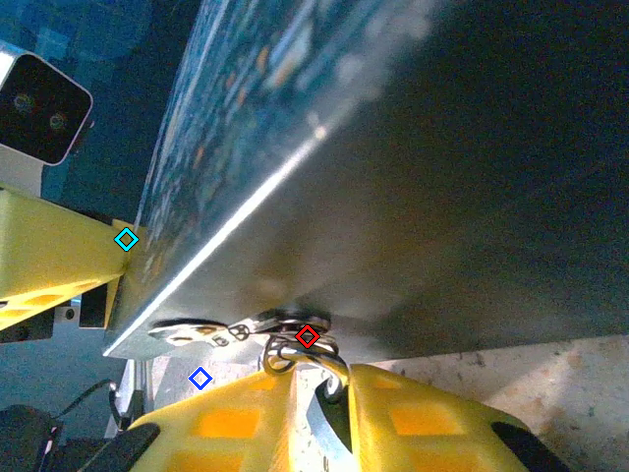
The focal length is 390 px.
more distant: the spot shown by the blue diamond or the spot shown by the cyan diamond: the spot shown by the blue diamond
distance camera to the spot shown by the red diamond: 0.079 m
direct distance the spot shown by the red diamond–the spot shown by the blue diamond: 0.234 m
